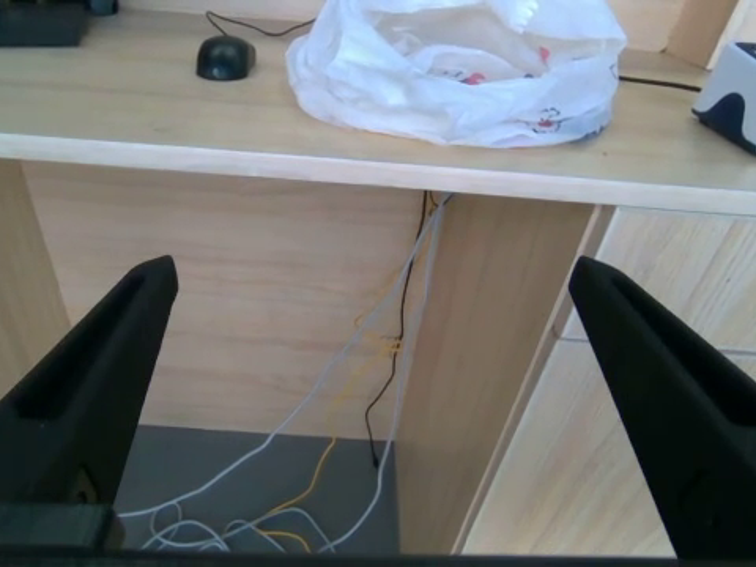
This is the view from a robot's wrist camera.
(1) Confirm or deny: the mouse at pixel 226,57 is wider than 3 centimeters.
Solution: Yes
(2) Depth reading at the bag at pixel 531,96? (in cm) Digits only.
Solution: 37.9
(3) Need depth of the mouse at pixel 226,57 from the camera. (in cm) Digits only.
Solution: 52.1
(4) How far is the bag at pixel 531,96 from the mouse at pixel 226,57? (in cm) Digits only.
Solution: 30.7
